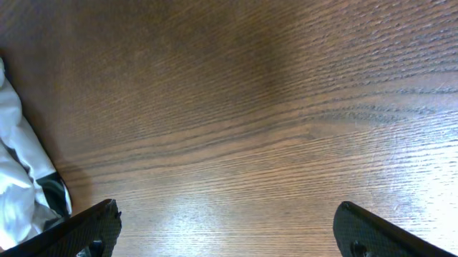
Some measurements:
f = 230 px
Measured along the approach axis, the fingertips are short of the fabric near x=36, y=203 by 12.9cm.
Relative to the jaws, the side-to-side position of the fabric is 21.8cm left.
